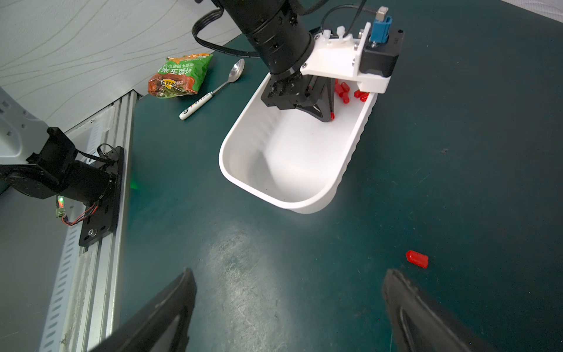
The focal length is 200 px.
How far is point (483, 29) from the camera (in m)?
0.325
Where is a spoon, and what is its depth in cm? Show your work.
Position in the image: (237, 69)
Edge pixels: (183, 119), (244, 64)
Size in pixels = √((244 - 183)² + (119 - 64)²) = 82 px
True size ≈ 18.2 cm
Depth = focal length · true size / size in pixels = 200 · 18.2 / 82 = 44.4 cm
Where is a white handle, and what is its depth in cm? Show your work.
Position in the image: (196, 105)
Edge pixels: (180, 118), (212, 93)
Size in pixels = √((212 - 180)² + (118 - 93)²) = 41 px
True size ≈ 8.8 cm
Depth = focal length · true size / size in pixels = 200 · 8.8 / 41 = 42.9 cm
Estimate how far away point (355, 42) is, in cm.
21.2
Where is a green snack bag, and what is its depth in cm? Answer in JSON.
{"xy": [179, 78], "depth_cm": 45.5}
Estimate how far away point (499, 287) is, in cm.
18.4
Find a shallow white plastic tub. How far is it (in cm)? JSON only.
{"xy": [284, 154], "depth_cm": 32.1}
